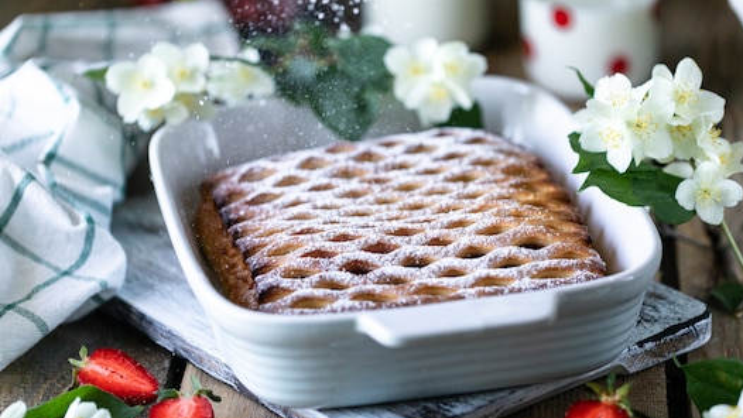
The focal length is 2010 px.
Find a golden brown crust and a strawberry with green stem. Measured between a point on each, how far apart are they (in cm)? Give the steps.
Golden brown crust: at (391, 225), depth ≈ 104.5 cm
Strawberry with green stem: at (116, 374), depth ≈ 102.4 cm
Gap in the image plane ≈ 16.0 cm
Depth gap = 104.5 - 102.4 = 2.1 cm
Distance = √(gap in the image plane² + depth gap²) = √(16.0² + 2.1²) = 16.1 cm
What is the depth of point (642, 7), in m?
1.41
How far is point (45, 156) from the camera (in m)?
1.16
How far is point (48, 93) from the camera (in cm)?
119.7
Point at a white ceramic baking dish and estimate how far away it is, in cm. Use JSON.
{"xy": [408, 331], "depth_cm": 92.7}
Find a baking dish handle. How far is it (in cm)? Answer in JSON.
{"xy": [455, 319], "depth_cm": 93.3}
